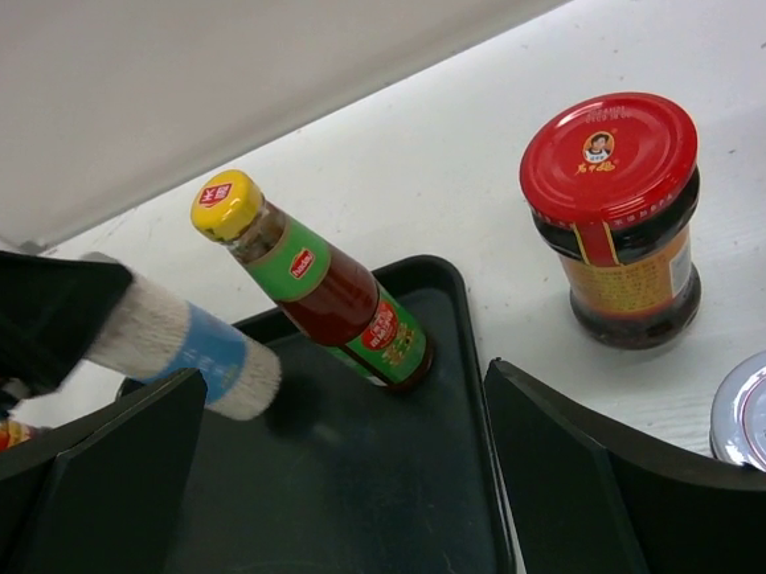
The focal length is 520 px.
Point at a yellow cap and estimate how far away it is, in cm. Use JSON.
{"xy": [228, 204], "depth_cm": 22.5}
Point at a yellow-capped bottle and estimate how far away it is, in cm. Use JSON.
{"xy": [330, 296], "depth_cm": 27.3}
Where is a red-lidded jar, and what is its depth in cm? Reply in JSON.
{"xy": [610, 175], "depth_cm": 20.1}
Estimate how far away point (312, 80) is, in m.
0.57
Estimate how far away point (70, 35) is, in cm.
52.2
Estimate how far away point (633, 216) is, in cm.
19.2
